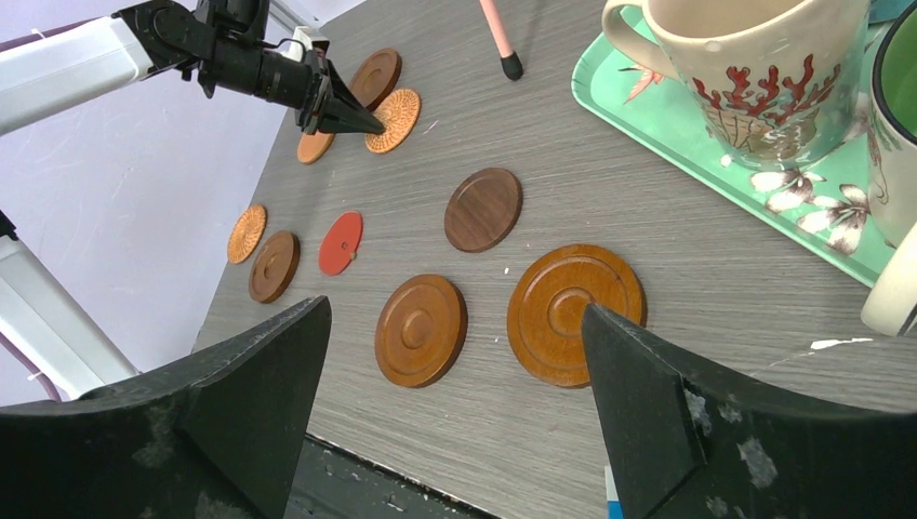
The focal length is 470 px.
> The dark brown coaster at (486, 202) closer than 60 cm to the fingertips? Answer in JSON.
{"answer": true}
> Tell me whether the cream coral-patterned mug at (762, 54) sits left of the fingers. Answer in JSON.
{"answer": false}
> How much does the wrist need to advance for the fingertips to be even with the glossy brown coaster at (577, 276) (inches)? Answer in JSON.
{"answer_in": 5.4}
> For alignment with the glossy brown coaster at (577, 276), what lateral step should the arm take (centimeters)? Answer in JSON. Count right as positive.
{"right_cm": 9.2}
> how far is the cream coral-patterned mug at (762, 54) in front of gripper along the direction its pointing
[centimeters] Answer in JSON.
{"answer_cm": 12.2}
